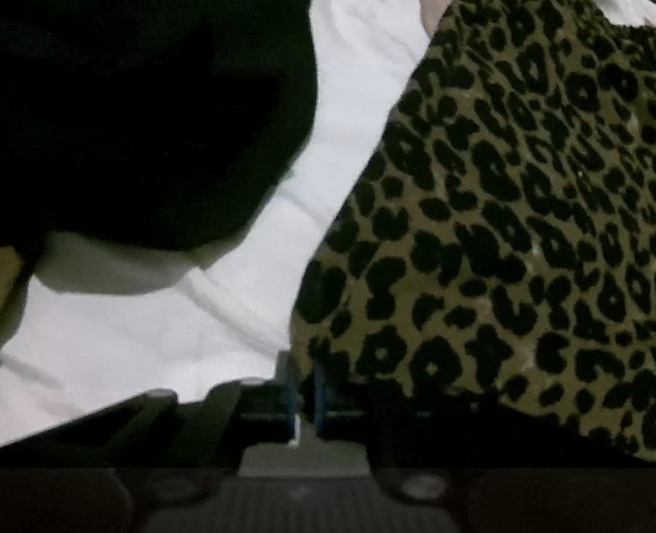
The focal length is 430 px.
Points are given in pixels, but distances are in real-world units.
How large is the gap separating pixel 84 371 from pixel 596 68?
33.2cm

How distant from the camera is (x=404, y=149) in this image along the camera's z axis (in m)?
0.18

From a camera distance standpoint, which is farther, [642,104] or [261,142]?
[642,104]

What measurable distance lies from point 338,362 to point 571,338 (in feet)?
0.37

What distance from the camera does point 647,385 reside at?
0.541ft

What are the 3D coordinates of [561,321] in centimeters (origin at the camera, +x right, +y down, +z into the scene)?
(10.8, 2.6, 17.6)

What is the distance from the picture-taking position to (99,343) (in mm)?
142

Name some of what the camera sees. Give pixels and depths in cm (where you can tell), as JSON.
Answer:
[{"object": "black garment", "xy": [74, 58]}, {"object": "leopard-print garment", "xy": [563, 213], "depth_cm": 19.3}]

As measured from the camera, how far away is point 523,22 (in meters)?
0.22

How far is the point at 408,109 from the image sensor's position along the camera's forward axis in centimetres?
19.1

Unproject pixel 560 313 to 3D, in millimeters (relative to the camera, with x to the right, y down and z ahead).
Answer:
(108, 22, 177)

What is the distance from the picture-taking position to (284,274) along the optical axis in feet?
0.54

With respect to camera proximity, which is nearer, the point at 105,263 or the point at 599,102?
the point at 105,263

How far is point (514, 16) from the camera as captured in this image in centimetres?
22.1

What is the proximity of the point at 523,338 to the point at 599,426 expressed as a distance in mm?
61

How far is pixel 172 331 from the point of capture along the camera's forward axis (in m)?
0.15

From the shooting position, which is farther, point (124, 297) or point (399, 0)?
point (399, 0)

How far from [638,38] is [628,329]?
0.26m
